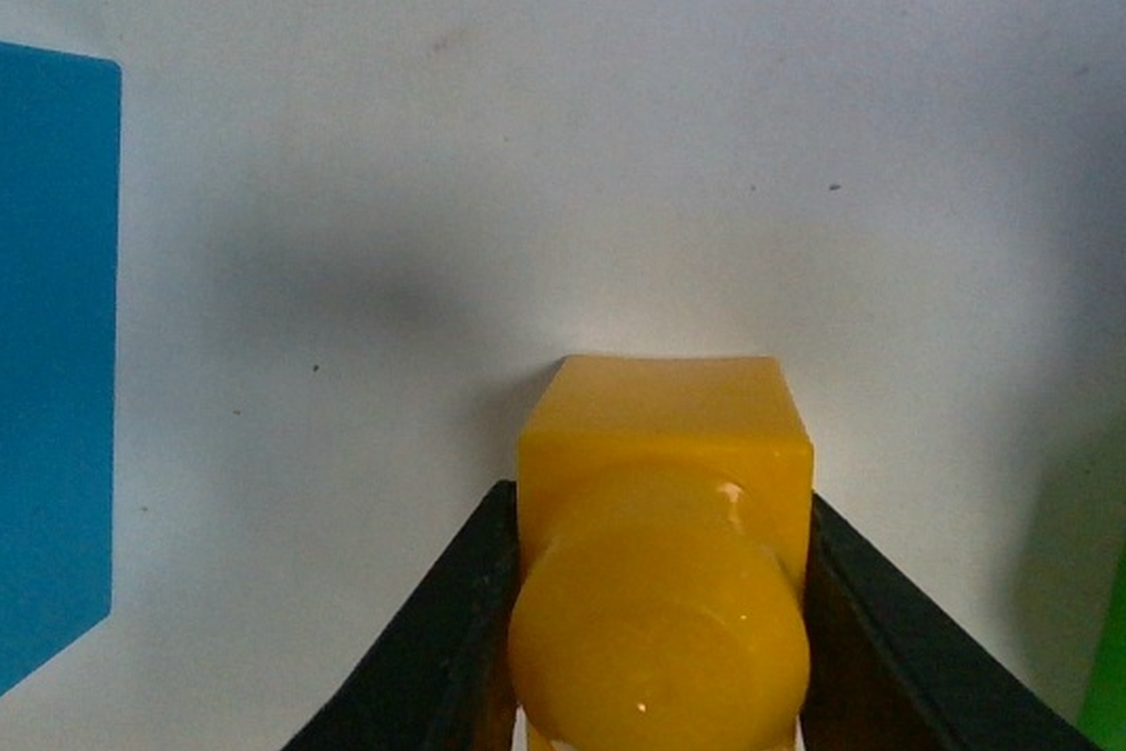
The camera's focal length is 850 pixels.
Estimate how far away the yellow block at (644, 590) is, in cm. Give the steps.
True size ≈ 2.5 cm
Endpoints: (523, 588), (799, 594)
Size in pixels = √((799 - 523)² + (594 - 588)²) = 276 px
Depth = focal length · true size / size in pixels = 850 · 2.5 / 276 = 7.7 cm
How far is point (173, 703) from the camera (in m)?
0.154
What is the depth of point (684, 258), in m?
0.121
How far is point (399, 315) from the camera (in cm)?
12.9
